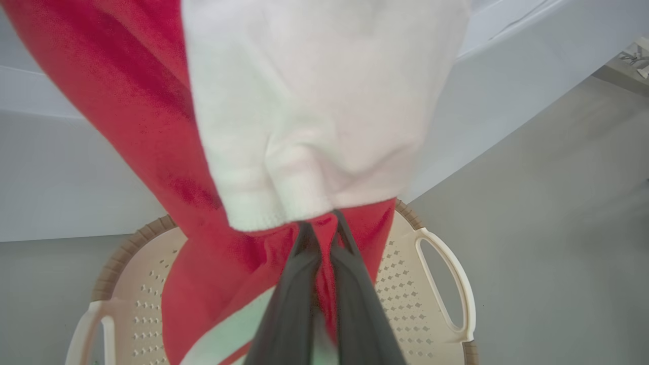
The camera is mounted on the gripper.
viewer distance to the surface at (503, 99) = 0.181 metres
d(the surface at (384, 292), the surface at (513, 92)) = 0.238 metres
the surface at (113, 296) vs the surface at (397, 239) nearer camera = The surface at (113, 296)
